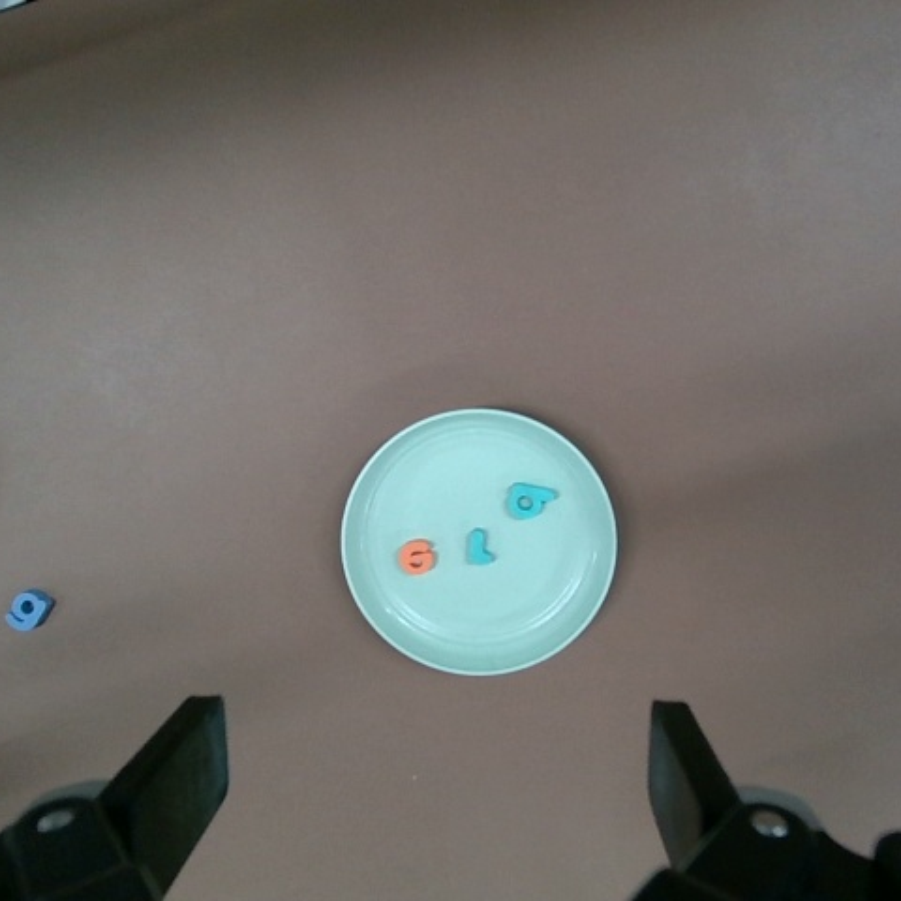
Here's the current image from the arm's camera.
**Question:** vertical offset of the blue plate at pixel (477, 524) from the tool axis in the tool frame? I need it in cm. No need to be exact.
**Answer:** 4 centimeters down

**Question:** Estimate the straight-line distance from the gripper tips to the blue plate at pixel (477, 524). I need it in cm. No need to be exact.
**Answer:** 38 centimeters

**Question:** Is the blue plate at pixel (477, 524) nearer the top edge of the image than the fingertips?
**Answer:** yes

